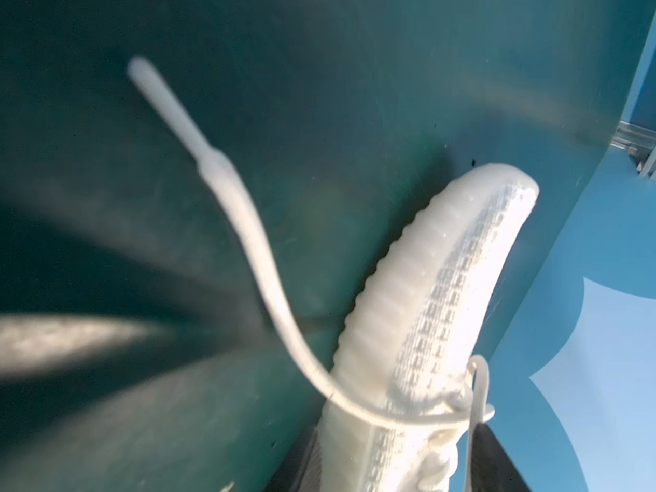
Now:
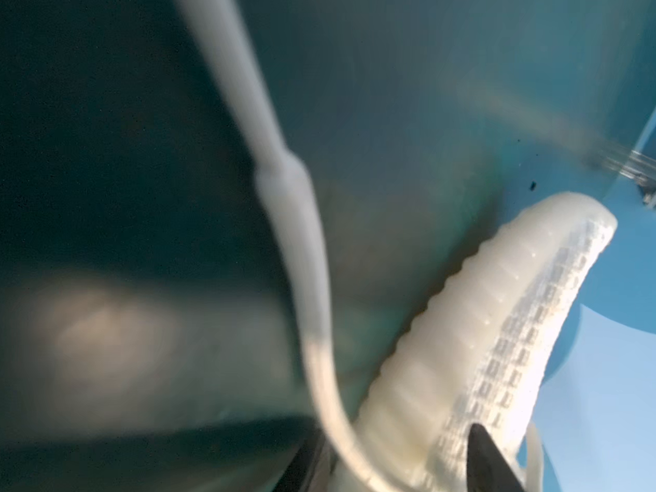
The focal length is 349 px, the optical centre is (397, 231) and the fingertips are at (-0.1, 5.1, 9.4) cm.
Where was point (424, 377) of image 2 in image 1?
[376, 321]
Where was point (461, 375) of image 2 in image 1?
[406, 317]
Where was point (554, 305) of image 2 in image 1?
[477, 255]
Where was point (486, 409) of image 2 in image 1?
[429, 342]
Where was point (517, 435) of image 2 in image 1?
[459, 363]
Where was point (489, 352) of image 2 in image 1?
[428, 298]
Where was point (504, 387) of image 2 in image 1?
[442, 323]
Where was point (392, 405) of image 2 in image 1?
[354, 346]
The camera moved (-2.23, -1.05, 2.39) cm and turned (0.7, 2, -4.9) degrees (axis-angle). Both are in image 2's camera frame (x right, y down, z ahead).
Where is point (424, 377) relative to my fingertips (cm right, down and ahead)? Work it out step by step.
Match in image 1: (376, 321)
Lens distortion: small
Corrected for the turn = (376, 321) rotated by (-0.7, -2, 4.9) degrees = (356, 323)
Parallax in x = 356 - 424 = -68 px
Pixels from centre = 356 - 397 = -41 px
Depth = (focal length × move right - pixels from centre × move ahead) / parallax = (349 × (-2.23) - (-41) × 2.39) / (-68) = (-778.27 - (-97.99)) / (-68) = -680.28 / (-68) = 10.0 cm
Right of the camera ≈ 0.8 cm
Down from the camera ≈ 3.9 cm
Offset = (right, down, depth) - fingertips = (0.8, 3.9, 10.0) - (-0.1, 5.1, 9.4) = (0.9, -1.2, 0.6) cm
Between the fingers? maybe
